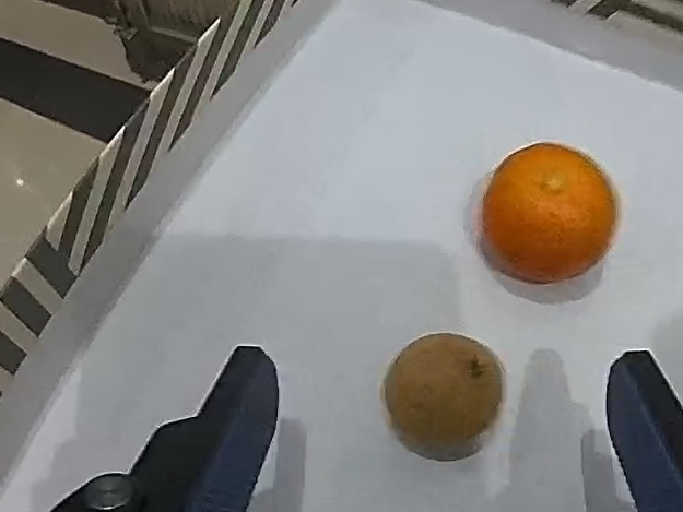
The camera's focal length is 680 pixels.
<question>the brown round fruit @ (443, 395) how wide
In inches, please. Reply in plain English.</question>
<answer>The width across the brown round fruit @ (443, 395) works out to 1.0 in.</answer>
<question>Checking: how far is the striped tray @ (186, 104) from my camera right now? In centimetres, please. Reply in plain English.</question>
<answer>The striped tray @ (186, 104) has a depth from the camera of 16.4 cm.</answer>
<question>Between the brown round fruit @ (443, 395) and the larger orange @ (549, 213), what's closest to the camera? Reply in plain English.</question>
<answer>The nearer to the camera, of the brown round fruit @ (443, 395) and the larger orange @ (549, 213), is the brown round fruit.</answer>
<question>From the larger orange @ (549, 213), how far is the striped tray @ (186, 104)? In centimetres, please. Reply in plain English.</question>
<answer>A string stretched from the larger orange @ (549, 213) to the striped tray @ (186, 104) would measure 9.5 cm.</answer>
